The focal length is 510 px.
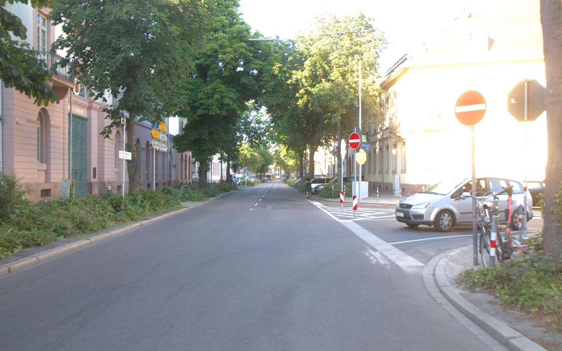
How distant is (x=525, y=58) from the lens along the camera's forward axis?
31.1 meters

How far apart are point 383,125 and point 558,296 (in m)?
37.6

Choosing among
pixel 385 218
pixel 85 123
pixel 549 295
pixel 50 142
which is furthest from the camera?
pixel 85 123

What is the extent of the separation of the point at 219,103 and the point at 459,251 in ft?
86.3

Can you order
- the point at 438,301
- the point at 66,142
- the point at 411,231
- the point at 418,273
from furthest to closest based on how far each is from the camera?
the point at 66,142 > the point at 411,231 > the point at 418,273 > the point at 438,301

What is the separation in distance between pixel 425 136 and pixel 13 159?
23.8 metres

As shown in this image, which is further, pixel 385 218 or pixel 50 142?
pixel 50 142

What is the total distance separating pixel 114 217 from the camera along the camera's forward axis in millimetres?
16482

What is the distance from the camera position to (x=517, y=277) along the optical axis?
5.79 m

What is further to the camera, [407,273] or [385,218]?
[385,218]

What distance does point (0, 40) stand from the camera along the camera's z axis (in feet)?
27.9

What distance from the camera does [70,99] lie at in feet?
90.9

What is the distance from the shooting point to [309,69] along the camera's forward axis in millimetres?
33693

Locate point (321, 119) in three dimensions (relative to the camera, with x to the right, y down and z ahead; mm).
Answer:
(3105, -4109, 39318)

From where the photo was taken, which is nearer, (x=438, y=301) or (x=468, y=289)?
(x=438, y=301)

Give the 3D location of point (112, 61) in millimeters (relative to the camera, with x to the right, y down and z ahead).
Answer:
(-5842, -3791, 17967)

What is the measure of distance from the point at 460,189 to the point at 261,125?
49710mm

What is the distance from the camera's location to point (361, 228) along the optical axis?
47.8 ft

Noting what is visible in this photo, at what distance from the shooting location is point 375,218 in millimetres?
18096

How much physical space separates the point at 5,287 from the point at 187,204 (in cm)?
2145

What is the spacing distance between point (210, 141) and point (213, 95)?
4490 millimetres

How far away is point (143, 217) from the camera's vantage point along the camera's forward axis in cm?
1900

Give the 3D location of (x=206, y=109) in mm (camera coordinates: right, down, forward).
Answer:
(-5464, -4601, 37676)
